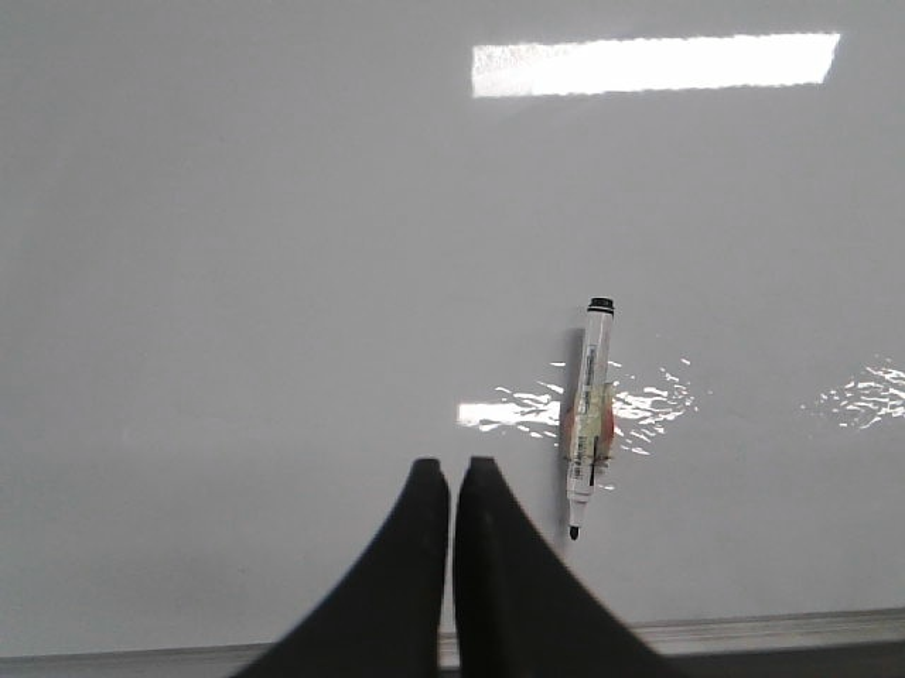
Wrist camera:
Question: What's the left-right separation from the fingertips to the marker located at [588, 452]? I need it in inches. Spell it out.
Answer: three inches to the right

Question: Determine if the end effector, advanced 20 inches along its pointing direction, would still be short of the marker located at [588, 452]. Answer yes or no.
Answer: no

